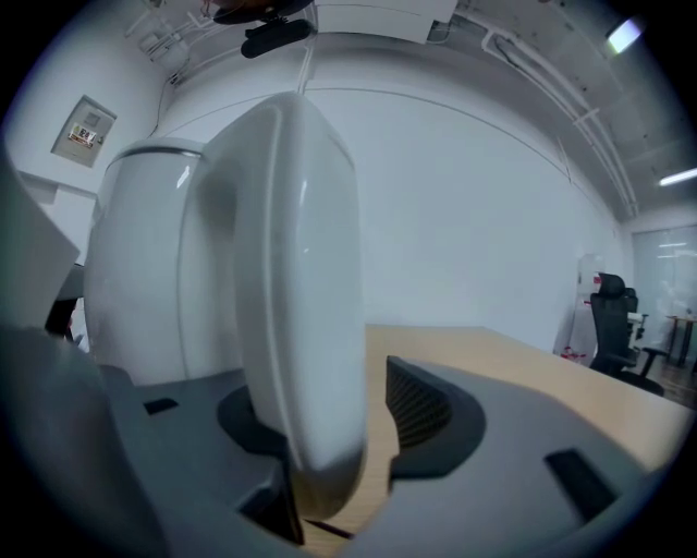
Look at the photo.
**How far off is the spot at pixel (413, 156) from whoever took this picture?
A) 319 centimetres
B) 68 centimetres
C) 147 centimetres**
B

**How far does the camera sit from the spot at pixel (475, 208)?
A) 68 centimetres
B) 47 centimetres**
A

**Range to the spot at pixel (363, 203)?
A) 105 centimetres
B) 68 centimetres
C) 161 centimetres
D) 248 centimetres**
B

**How far is the spot at pixel (465, 298) from where the picture was taken?
A) 212 centimetres
B) 69 centimetres
C) 121 centimetres**
B

**distance from camera to the spot at pixel (422, 191)?
A) 31 centimetres
B) 68 centimetres**
B

**The spot at pixel (500, 306) is how far from the camera?
A) 40 centimetres
B) 70 centimetres
C) 123 centimetres**
B

